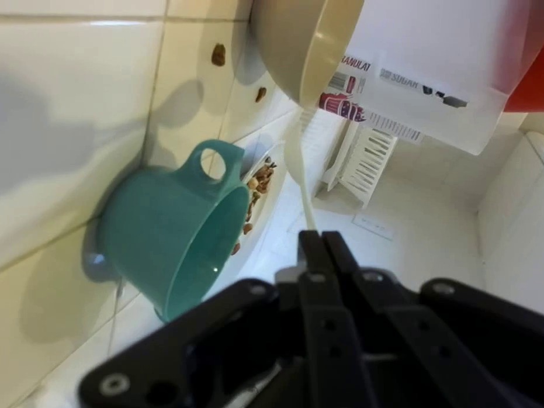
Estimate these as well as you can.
Question: Would a gripper starting at the right edge of the image have less or more risk of hitting the teal cup than one at the left edge?
Answer: less

Question: If this photo were flipped top to bottom, which half would the teal cup appear in, right or left?
Answer: left

